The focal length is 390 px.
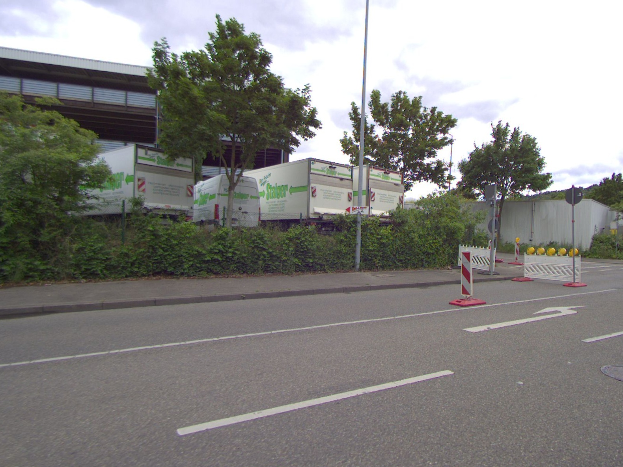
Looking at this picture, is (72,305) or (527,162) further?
(527,162)

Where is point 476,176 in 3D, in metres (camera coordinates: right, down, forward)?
(15.05, -5.00, 34.72)

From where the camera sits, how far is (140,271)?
37.6 ft

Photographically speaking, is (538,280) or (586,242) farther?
(586,242)

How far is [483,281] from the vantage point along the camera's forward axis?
1303cm

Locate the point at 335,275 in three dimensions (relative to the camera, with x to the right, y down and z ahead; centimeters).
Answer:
(79, 131, 1249)

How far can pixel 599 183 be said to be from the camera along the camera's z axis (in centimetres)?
5846

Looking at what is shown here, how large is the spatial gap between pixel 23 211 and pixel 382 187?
13502mm

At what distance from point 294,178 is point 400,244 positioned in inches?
211

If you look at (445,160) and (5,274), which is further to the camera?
(445,160)

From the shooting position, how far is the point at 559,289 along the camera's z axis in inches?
436

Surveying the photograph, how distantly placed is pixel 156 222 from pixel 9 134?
3960 millimetres

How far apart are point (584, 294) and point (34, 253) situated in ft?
47.8

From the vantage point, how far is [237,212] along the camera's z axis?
16.0m

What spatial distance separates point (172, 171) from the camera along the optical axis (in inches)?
578

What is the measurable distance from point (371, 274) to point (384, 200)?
6.54 m

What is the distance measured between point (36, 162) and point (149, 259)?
11.7 feet

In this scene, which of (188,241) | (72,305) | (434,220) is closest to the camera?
(72,305)

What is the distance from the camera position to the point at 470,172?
114 feet

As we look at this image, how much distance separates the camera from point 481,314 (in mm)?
7312

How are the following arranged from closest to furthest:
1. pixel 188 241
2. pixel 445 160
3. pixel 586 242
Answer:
pixel 188 241, pixel 445 160, pixel 586 242

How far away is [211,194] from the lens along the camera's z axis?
16.0 metres

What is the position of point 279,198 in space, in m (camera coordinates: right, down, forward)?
(-1.46, -1.55, 18.19)
